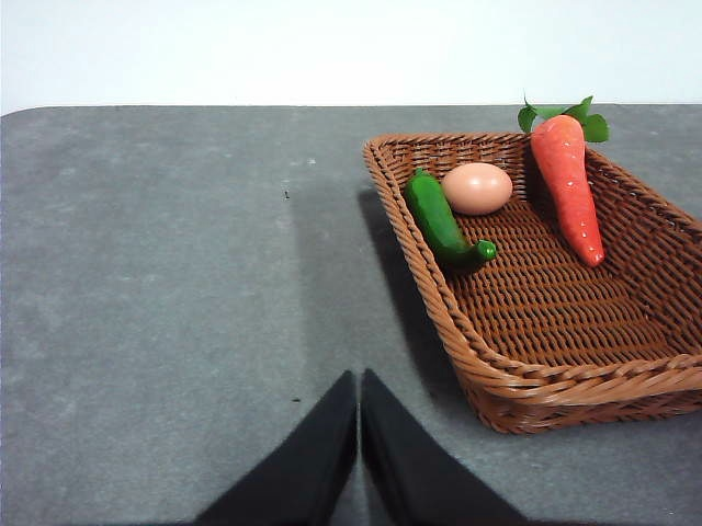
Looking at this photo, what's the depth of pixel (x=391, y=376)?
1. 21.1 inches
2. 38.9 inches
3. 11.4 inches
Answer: 3. 11.4 inches
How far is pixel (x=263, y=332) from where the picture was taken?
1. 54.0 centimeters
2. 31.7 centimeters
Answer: 2. 31.7 centimeters
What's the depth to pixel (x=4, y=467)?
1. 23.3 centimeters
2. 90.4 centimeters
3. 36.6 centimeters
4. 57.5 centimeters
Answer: 1. 23.3 centimeters
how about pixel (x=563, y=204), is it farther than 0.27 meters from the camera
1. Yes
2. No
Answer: 1. Yes
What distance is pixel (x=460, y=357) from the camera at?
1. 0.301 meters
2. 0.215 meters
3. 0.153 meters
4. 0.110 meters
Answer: 2. 0.215 meters
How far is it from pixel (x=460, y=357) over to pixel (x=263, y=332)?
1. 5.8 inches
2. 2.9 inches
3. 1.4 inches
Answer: 1. 5.8 inches
